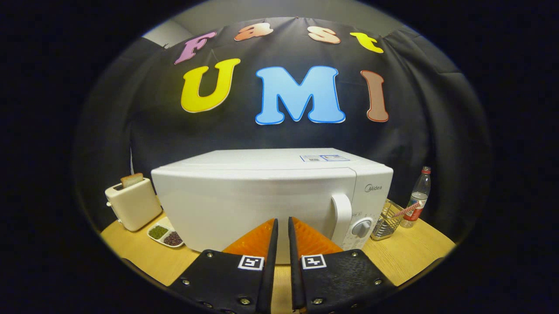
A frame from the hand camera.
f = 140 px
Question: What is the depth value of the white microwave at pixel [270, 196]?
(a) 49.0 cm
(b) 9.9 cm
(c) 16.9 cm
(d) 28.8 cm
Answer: c

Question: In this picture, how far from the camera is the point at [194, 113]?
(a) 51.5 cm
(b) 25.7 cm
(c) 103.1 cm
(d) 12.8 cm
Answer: a

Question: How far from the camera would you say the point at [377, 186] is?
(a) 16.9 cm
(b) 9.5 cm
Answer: a

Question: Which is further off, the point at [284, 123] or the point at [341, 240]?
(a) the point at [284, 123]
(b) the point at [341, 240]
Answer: a

